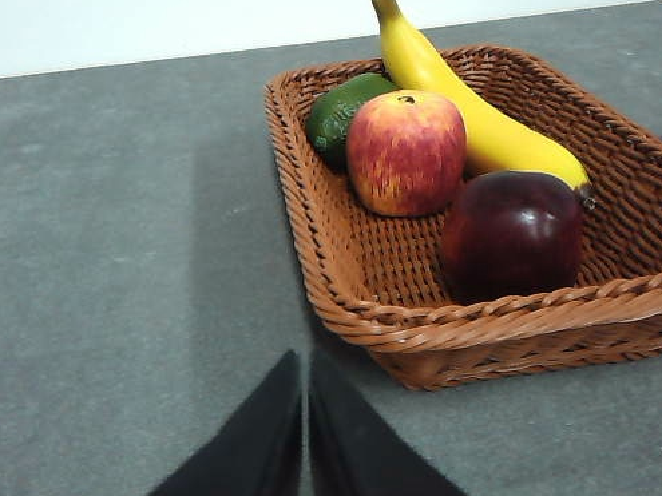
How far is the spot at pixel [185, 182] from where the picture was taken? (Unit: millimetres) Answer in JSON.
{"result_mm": 438}
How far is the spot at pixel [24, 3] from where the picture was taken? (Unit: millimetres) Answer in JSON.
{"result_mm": 617}
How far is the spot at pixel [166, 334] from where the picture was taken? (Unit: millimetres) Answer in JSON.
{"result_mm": 307}
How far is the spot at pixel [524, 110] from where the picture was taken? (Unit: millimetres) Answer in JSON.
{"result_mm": 419}
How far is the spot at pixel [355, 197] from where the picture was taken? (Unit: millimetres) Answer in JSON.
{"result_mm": 383}
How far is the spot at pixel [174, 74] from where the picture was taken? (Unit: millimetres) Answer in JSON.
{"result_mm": 636}
